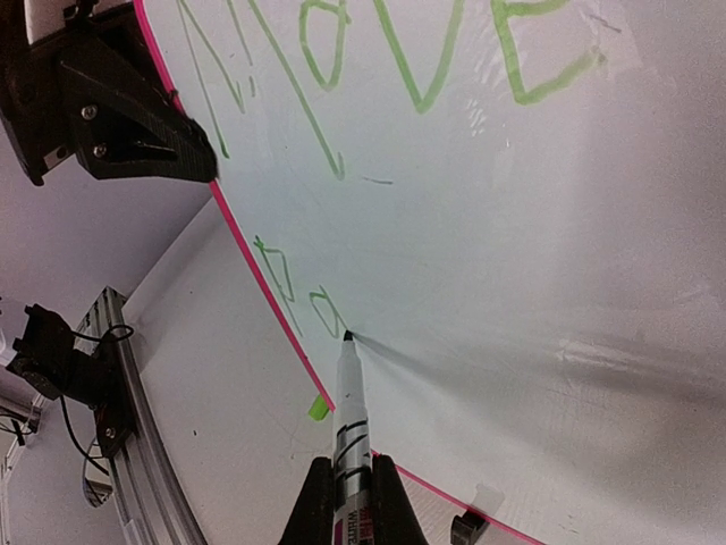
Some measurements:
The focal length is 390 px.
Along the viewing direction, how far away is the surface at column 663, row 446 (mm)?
roughly 66 mm

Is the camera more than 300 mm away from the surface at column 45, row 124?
nope

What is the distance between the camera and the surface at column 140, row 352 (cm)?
roughly 46.6 cm

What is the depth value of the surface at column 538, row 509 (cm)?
roughly 13.0 cm

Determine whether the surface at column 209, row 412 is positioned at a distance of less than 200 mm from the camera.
nope

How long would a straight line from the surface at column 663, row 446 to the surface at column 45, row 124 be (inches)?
roughly 9.3 in

